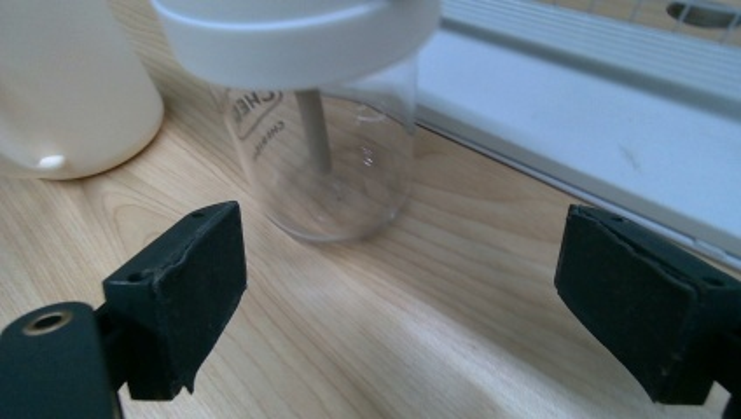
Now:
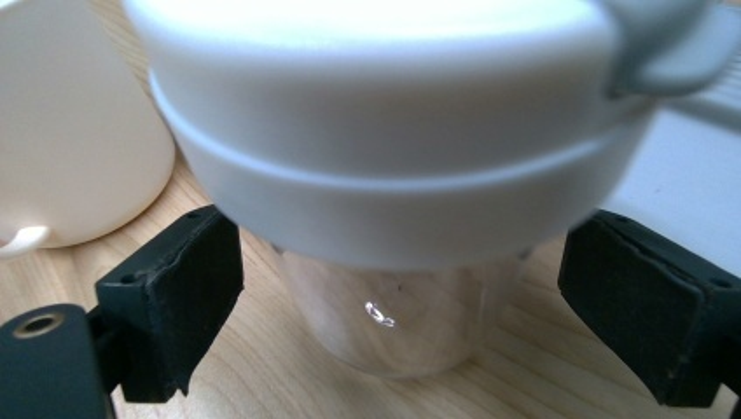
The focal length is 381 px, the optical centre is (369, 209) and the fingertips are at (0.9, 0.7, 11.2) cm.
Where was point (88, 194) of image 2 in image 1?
[95, 133]
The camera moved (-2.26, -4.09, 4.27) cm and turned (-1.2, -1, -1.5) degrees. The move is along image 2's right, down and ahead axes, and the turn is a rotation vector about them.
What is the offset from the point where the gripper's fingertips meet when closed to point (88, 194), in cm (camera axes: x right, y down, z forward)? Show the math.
Same point in image 1: (95, 133)
Lens distortion: small
With the camera's turn undone = (95, 133) rotated by (1.2, 1, 1.5) degrees = (106, 119)
Disparity in y = 119 − 194 = -75 px
Pixels from centre = 119 − 209 = -90 px
Depth = (focal length × move down − pixels from centre × move ahead) ÷ disparity = (381 × (-4.09) − (-90) × 4.27) ÷ (-75) = (-1558.29 − (-384.3)) ÷ (-75) = -1173.99 ÷ (-75) = 15.7 cm
Right of the camera = (x − centre x) × depth ÷ focal length = (88 − 369) × 15.7 ÷ 381 = -11.6 cm
Down from the camera = (y − centre y) × depth ÷ focal length = (194 − 209) × 15.7 ÷ 381 = -0.6 cm
From the fingertips = (right, down, depth) − fingertips = (-11.6, -0.6, 15.7) − (0.9, 0.7, 11.2) = (-12.5, -1.3, 4.5) cm
Between the fingers? no
